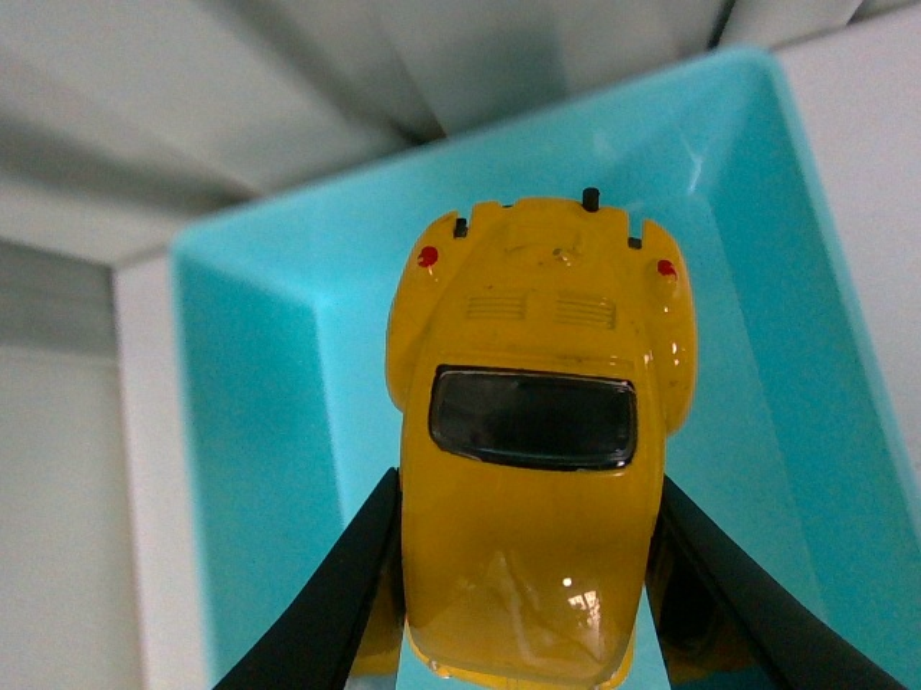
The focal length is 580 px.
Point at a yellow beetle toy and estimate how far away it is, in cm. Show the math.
Position in the image: (533, 546)
Opposite edges: (400, 439), (665, 439)
Apparent size = 665 - 400 = 265 px
True size ≈ 3.5 cm
Depth = focal length × true size / apparent size = 580 × 3.5 / 265 = 7.7 cm
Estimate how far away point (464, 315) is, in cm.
7.9
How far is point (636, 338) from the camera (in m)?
0.076
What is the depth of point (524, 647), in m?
0.078
